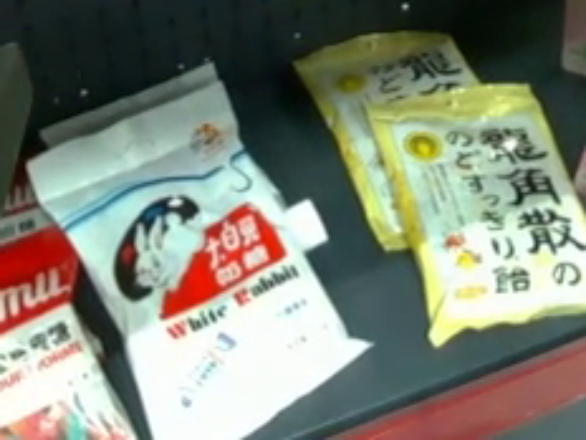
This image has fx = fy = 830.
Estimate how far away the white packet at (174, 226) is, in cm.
51.2
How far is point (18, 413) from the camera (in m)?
0.455
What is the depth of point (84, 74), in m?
0.596
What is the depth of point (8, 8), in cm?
54.6
